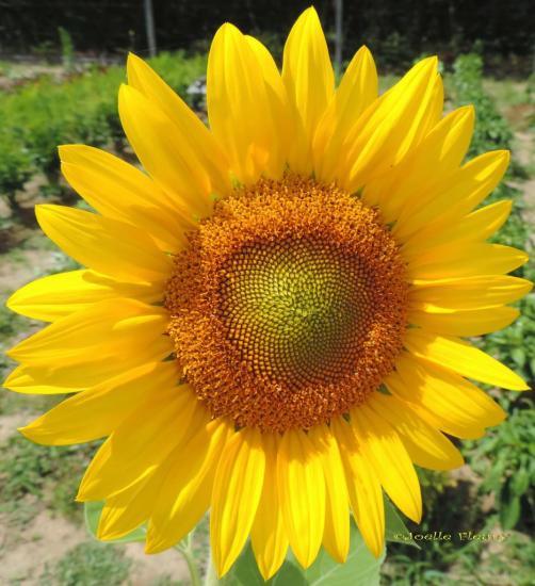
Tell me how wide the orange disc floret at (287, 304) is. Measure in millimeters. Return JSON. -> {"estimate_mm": 81}
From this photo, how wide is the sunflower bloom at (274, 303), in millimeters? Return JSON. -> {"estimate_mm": 185}
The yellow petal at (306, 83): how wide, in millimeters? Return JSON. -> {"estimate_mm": 16}
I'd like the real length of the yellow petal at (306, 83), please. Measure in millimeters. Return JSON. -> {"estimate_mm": 53}
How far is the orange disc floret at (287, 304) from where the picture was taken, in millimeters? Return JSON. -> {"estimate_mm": 344}
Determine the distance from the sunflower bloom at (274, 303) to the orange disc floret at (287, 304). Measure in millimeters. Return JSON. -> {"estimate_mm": 4}
